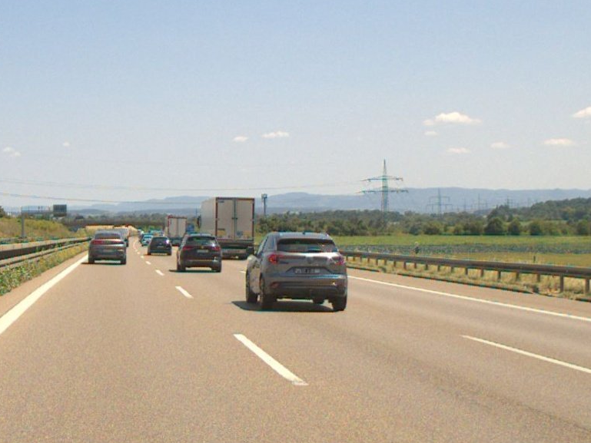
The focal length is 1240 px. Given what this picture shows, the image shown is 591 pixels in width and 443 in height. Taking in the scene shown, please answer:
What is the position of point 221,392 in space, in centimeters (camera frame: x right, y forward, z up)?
(-72, 1208, -159)

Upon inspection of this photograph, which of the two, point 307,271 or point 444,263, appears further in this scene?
point 444,263

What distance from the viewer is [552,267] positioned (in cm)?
3806

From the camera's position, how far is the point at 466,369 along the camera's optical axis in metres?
14.7

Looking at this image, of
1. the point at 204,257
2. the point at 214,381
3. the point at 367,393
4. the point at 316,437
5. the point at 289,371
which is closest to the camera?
the point at 316,437

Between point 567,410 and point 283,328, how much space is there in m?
9.36

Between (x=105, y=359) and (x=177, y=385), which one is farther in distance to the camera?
(x=105, y=359)

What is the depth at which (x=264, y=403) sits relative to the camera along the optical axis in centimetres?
1143

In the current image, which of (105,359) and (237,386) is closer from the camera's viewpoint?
(237,386)

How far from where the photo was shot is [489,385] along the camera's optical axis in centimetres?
1328

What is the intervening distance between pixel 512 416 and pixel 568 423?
1.80 ft

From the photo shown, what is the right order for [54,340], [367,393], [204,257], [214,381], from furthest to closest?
1. [204,257]
2. [54,340]
3. [214,381]
4. [367,393]

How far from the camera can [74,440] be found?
9017 millimetres

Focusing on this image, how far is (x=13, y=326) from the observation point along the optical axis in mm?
19652

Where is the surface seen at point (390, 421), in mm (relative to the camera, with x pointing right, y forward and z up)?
(787, 10526, -1589)

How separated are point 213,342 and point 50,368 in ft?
14.3

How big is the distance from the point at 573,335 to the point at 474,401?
30.1ft

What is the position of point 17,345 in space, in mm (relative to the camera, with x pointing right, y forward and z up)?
(-3757, 16515, -1603)

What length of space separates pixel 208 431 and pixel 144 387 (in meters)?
2.63

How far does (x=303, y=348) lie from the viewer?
17161 millimetres

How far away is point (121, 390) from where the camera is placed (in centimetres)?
1198

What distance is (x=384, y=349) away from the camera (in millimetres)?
17264

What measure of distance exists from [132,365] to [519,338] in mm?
7439
